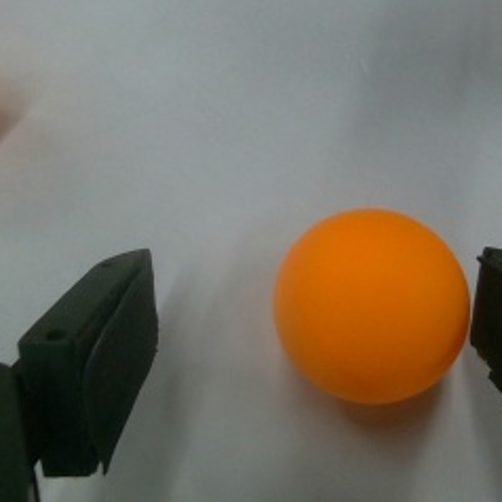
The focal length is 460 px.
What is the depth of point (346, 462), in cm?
9.7
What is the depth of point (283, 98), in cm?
16.1
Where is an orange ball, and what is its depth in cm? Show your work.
Location: (372, 294)
Edge pixels: (302, 237), (442, 377)
Size in pixels = sqrt((442 - 302)^2 + (377 - 237)^2) = 198 px
Actual size ≈ 3.8 cm
Distance = focal length * actual size / size in pixels = 460 * 3.8 / 198 = 8.8 cm
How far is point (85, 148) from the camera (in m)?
0.140
